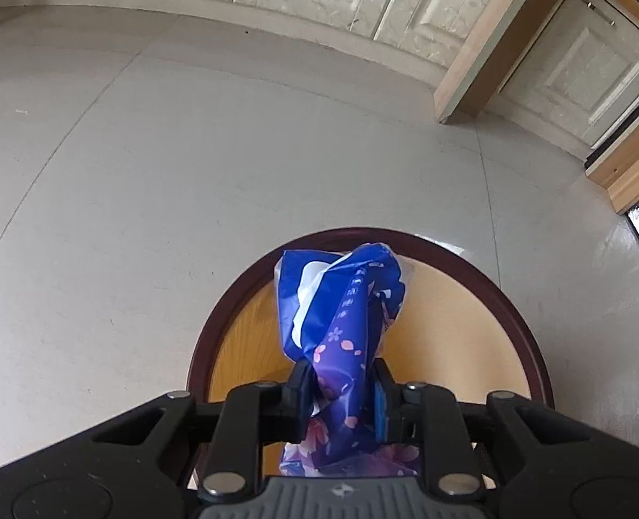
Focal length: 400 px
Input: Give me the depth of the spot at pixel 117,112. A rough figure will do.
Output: about 61 cm
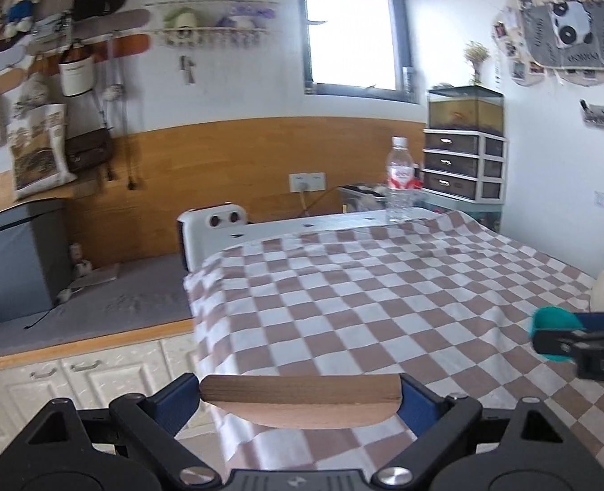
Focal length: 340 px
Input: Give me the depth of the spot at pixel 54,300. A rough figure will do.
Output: about 93 cm
